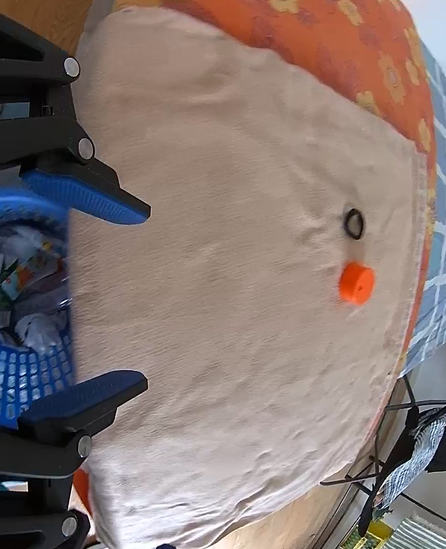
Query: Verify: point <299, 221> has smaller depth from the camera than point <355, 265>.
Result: yes
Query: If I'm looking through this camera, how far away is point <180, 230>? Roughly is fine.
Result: approx. 21 cm
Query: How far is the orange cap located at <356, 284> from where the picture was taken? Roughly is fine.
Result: approx. 30 cm
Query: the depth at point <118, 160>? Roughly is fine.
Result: approx. 18 cm
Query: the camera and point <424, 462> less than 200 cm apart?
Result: yes
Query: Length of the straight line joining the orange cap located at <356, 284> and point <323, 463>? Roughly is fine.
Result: approx. 37 cm
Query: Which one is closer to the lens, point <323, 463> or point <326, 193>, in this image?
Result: point <326, 193>
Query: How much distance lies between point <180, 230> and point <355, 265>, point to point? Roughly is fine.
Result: approx. 21 cm
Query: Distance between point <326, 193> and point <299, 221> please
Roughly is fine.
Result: approx. 5 cm
